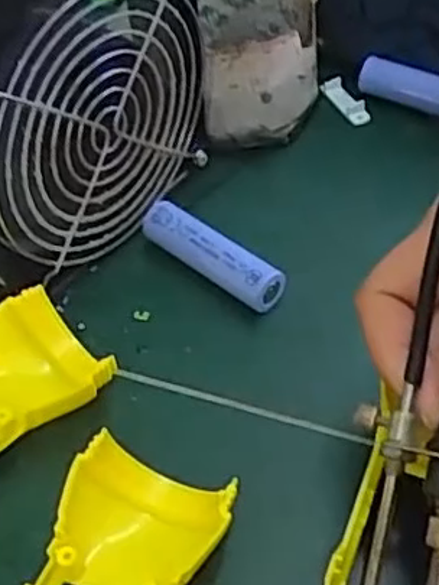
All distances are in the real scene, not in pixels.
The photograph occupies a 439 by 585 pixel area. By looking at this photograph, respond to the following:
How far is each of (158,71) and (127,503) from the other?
6.41 inches

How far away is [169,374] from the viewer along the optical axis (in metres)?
0.31

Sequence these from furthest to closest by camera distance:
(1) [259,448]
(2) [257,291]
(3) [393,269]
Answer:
(2) [257,291]
(1) [259,448]
(3) [393,269]

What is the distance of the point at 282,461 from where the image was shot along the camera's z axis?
287 mm

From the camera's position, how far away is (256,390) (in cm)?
30.8

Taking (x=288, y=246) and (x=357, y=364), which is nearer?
(x=357, y=364)

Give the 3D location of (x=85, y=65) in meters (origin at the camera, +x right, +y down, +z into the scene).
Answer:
(-0.047, -0.079, 0.295)

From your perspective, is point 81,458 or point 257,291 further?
point 257,291

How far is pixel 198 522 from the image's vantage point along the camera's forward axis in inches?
10.48

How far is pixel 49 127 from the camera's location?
28.8 centimetres

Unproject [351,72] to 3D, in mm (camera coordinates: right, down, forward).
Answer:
(69, -114, 432)

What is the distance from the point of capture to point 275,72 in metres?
0.36

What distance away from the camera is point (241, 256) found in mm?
327

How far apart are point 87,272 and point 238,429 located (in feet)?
0.33

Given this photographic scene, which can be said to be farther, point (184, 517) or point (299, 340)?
point (299, 340)

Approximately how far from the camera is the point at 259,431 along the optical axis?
296mm

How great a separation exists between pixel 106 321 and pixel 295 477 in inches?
3.97

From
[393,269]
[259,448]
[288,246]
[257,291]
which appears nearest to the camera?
[393,269]

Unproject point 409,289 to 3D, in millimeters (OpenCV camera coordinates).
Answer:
(57, -1, 248)

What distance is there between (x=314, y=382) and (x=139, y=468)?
7.8cm

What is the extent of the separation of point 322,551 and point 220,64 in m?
0.20

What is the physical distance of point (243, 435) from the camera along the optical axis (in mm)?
295
